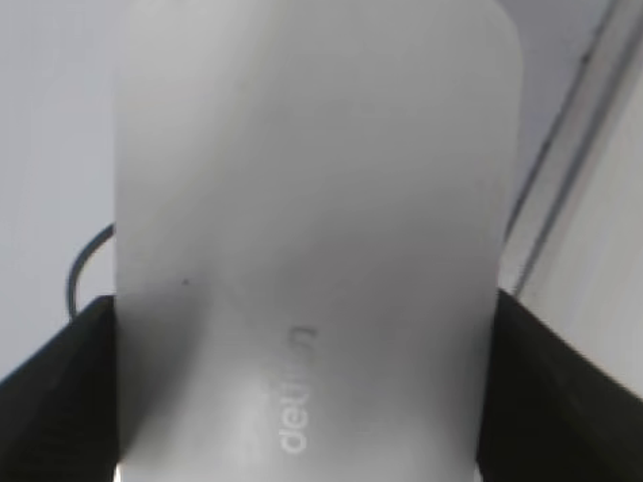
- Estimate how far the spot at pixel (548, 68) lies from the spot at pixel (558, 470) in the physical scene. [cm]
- ~16.1 centimetres
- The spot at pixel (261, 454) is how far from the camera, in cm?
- ~11.0 centimetres
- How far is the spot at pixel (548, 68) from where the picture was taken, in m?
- ~0.215 metres
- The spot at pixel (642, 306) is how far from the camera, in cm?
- ~25.0 centimetres
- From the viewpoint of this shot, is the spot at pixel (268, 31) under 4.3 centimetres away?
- No
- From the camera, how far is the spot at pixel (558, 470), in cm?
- ~8.5 centimetres
